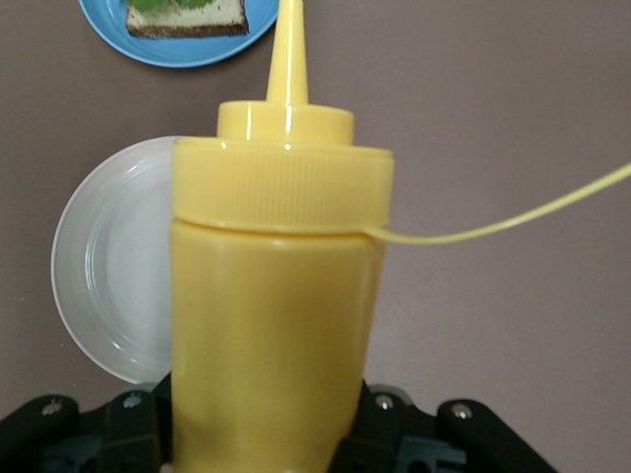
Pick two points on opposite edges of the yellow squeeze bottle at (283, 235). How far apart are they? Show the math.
True span ≈ 3.9 cm
Opposite edges: (171, 232), (373, 238)
Apparent span = √((373 − 171)² + (238 − 232)²) = 202 px
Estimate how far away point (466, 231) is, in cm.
35.6
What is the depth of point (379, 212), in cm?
8.5
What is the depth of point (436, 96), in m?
0.372
